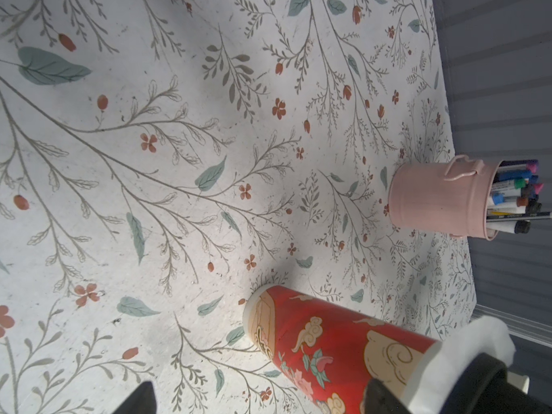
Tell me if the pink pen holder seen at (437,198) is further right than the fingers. yes
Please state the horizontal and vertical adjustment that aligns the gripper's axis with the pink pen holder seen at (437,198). right 0.230 m; down 0.024 m
